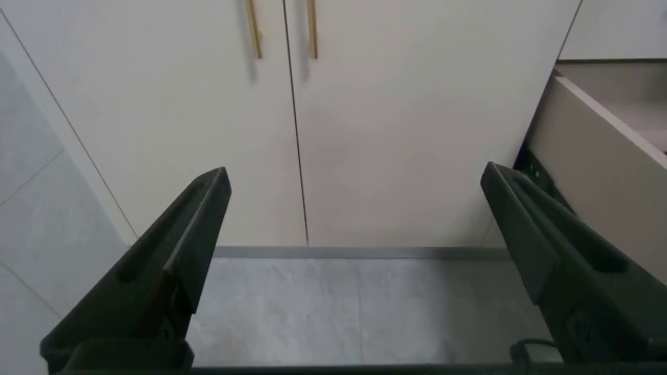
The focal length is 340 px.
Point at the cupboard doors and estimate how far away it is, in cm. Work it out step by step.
Pixel: (313, 115)
Opposite edges: (297, 122), (528, 122)
Span in the image = 528 - 297 = 231 px
Physical span ≈ 40.3 cm
Depth = focal length × physical span / span in the image = 340 × 40.3 / 231 = 59.3 cm
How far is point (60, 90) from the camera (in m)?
0.542
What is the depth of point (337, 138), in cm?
61.0
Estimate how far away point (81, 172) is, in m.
0.651
